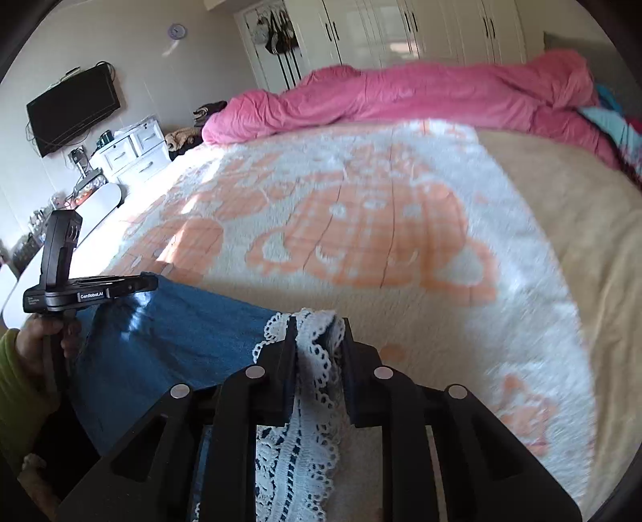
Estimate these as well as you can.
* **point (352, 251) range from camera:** 23.4 centimeters
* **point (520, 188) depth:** 24.7 centimeters
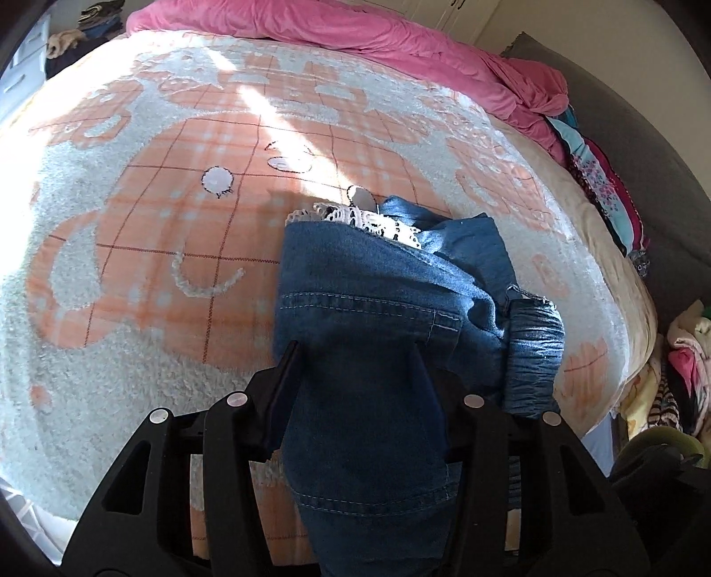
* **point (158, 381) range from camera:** 10.2 centimeters
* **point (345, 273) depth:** 12.5 centimeters
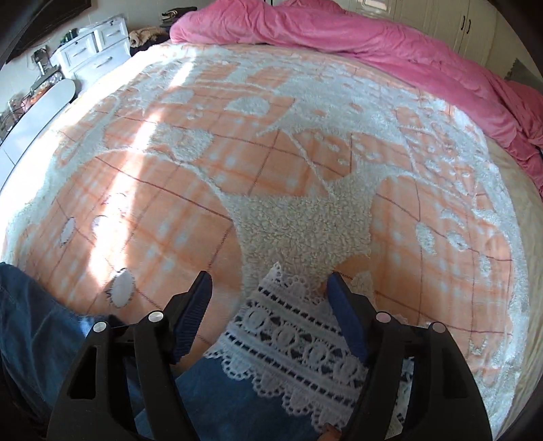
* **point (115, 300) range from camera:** 11.6 centimeters
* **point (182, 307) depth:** 8.0 centimeters
